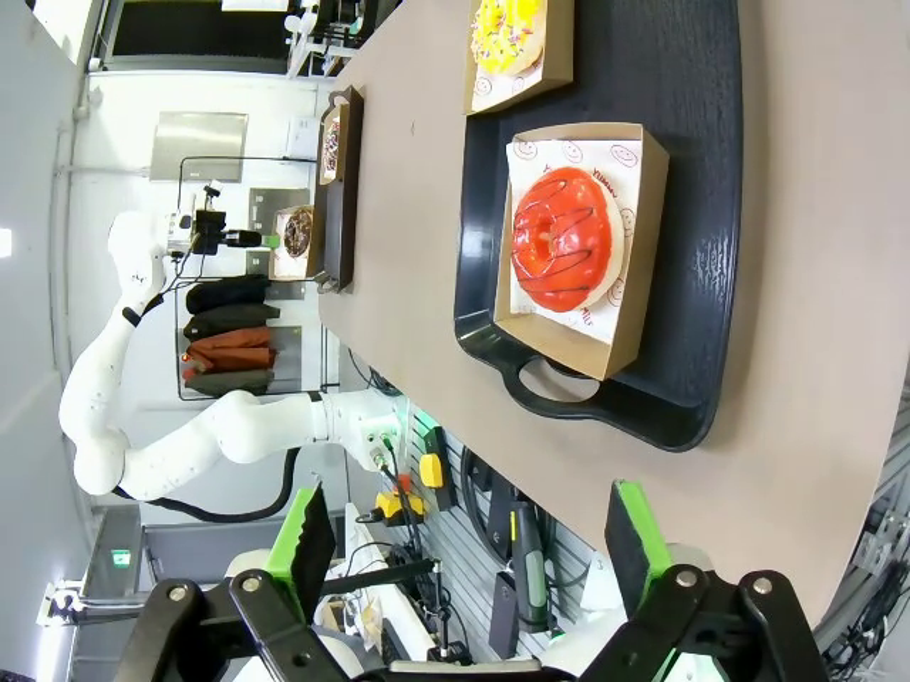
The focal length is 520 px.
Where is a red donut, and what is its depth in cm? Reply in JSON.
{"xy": [566, 233], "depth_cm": 30.0}
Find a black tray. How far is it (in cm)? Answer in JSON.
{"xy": [656, 60], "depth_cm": 26.6}
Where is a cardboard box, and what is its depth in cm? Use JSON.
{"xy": [589, 355], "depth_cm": 31.5}
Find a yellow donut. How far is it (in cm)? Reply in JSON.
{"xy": [509, 27], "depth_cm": 34.7}
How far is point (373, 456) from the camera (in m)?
1.094
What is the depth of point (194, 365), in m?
3.996
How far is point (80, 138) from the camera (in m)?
3.433
